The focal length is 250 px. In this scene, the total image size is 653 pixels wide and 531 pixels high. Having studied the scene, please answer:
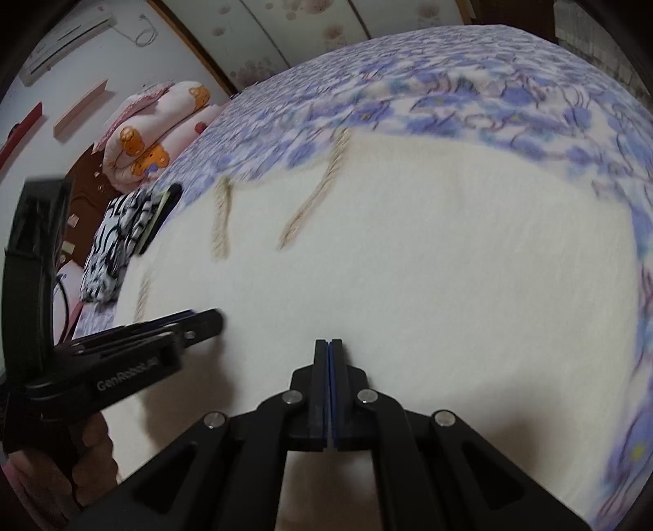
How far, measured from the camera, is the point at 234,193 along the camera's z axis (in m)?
0.291

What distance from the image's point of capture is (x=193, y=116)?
3.290 feet

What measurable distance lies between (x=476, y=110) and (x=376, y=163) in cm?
15.4

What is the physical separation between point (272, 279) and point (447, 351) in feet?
0.428

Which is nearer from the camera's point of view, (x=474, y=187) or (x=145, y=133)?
(x=474, y=187)

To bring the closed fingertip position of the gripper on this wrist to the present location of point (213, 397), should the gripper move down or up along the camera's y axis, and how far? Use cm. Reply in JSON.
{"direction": "down", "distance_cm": 4.7}

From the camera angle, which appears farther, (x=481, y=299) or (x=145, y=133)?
(x=145, y=133)

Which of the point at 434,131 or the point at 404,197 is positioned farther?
the point at 434,131

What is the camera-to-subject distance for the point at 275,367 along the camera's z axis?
144 millimetres

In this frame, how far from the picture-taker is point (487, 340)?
9.5 centimetres

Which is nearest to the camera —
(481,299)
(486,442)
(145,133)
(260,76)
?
(486,442)

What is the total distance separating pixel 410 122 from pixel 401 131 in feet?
0.069

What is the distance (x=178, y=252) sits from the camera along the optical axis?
285mm

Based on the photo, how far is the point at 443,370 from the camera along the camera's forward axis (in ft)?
0.326

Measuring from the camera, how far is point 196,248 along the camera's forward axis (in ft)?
0.878

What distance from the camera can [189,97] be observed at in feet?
3.003

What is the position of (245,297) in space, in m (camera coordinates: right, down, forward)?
(-0.065, 0.013, 0.189)

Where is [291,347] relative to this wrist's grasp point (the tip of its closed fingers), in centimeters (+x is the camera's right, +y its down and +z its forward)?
(-2.3, 0.3, 1.8)

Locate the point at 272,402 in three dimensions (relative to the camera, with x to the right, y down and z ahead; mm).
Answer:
(-19, 40, 75)

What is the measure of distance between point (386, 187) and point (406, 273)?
71 millimetres

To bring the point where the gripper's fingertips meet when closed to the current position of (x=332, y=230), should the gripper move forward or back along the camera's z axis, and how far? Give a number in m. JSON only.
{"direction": "forward", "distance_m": 0.046}

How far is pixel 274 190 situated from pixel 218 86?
238.5 cm

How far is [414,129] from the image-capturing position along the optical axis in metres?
0.206

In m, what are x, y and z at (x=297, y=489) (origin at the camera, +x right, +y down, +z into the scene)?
(-0.016, 0.110, 0.097)

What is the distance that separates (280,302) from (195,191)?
38.4cm

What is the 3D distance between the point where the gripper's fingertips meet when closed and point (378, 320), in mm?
30

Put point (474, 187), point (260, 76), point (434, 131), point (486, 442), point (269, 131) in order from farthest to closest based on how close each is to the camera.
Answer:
point (260, 76) → point (269, 131) → point (434, 131) → point (474, 187) → point (486, 442)
